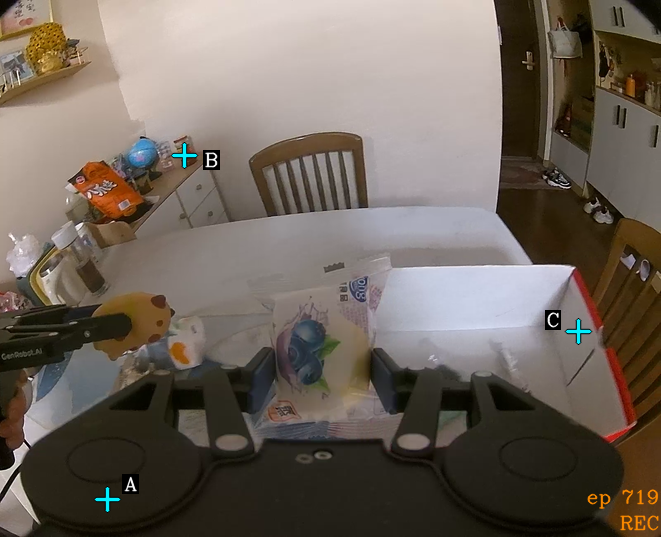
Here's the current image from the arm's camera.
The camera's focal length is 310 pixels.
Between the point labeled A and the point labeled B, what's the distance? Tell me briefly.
About 55.8 inches apart.
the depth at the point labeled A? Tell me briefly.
About 1.2 inches.
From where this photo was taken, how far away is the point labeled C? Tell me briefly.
Its depth is about 10.5 inches.
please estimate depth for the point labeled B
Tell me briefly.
Its depth is about 46.3 inches.
